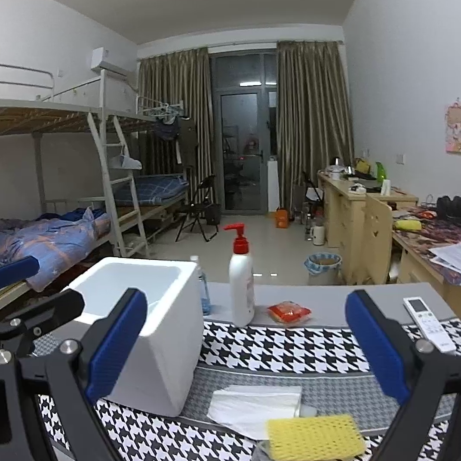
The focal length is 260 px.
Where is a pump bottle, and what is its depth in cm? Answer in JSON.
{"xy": [241, 287], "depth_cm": 45.2}
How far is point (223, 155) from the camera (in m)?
4.059
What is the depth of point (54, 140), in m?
2.238
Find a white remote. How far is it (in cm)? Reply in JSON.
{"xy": [428, 323], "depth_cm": 38.5}
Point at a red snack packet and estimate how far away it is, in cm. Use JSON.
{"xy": [288, 312], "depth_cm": 47.8}
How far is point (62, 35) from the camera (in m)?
1.964
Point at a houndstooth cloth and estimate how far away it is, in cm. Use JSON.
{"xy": [288, 351], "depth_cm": 40.3}
